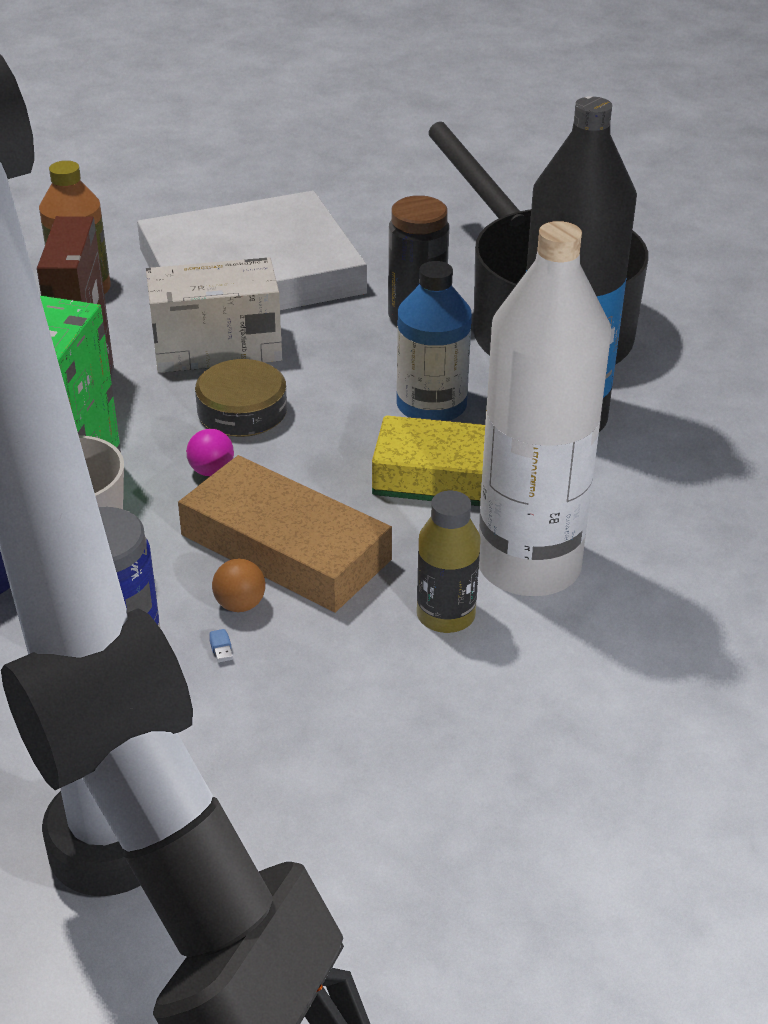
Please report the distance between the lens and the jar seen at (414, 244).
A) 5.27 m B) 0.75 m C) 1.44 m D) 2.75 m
C)
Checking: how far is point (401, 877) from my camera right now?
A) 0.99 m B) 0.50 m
A)
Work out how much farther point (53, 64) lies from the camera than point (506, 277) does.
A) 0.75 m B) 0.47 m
B)
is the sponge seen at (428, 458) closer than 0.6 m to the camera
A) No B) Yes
A)
